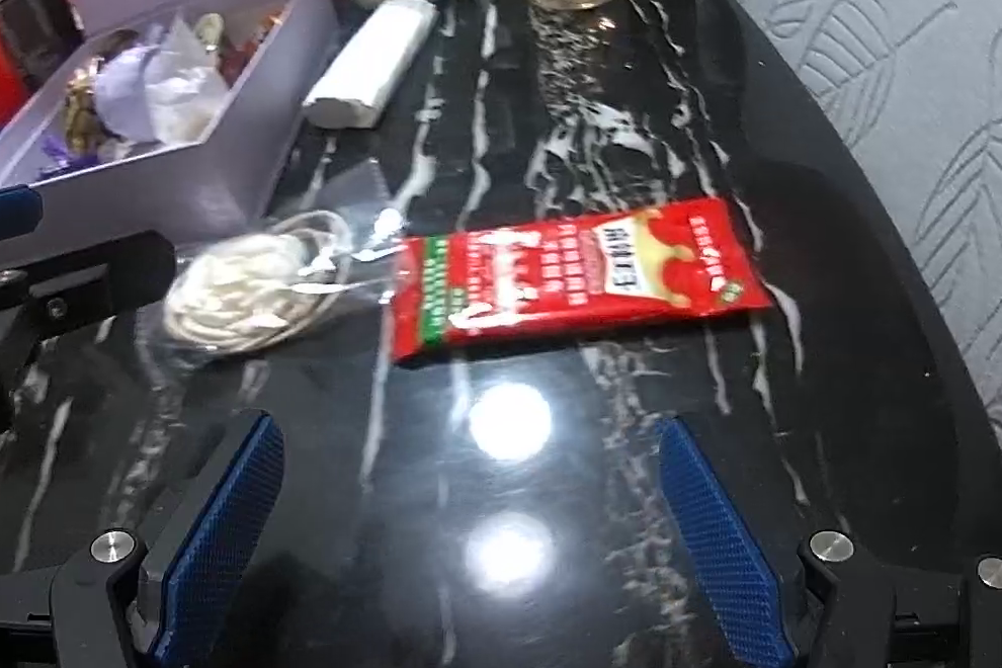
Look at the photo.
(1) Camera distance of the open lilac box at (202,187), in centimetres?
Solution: 26.8 centimetres
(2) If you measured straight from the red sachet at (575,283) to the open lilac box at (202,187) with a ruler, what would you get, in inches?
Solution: 6.8 inches
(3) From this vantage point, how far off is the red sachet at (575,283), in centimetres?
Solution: 21.9 centimetres
